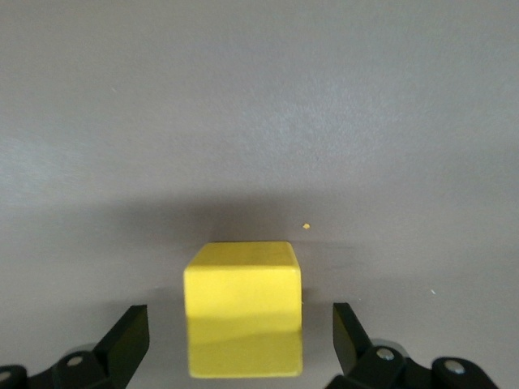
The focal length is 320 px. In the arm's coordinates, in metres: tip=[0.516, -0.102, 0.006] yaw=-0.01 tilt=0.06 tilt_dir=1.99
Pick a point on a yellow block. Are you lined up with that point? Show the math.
Yellow block: pixel (242, 285)
Going straight down, the gripper lands at: (240, 309)
Error right in the picture ≈ 0.004 m
Error up in the picture ≈ 0.024 m
Picture right, in the arm's axes = (cos(yaw), sin(yaw)) = (cos(-0.01), sin(-0.01)) = (1.000, -0.010)
Picture up, in the arm's axes = (-sin(yaw), cos(yaw)) = (0.010, 1.000)
Move = error right × picture right + error up × picture up = 0.004 × (1.000, -0.010) + 0.024 × (0.010, 1.000) = (0.004, 0.024) m
Target = tip + move = (0.516, -0.102) + (0.004, 0.024) = (0.520, -0.078) m
Distance to move = √(0.004² + 0.024²) = 0.024 m
Lined up (within 0.02 m)? 0.024 ≥ 0.02, so no
